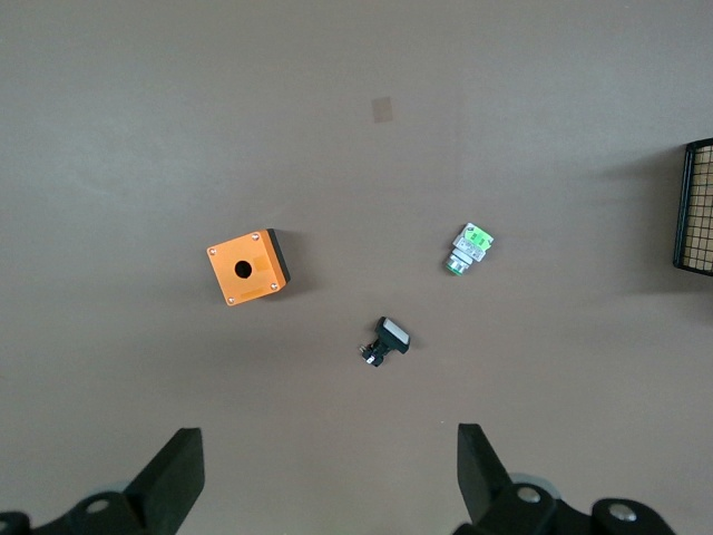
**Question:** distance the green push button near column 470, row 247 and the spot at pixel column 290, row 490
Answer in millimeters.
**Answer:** approximately 446 millimeters

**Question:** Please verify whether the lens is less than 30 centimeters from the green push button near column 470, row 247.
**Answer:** no

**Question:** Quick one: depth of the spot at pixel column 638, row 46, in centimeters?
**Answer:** approximately 51.2 centimeters

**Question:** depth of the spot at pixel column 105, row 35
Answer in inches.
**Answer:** approximately 21.5 inches

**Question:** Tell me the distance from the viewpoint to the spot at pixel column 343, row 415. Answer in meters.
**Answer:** approximately 0.617 meters

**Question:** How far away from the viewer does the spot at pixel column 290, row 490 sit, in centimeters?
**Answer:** approximately 64.4 centimeters

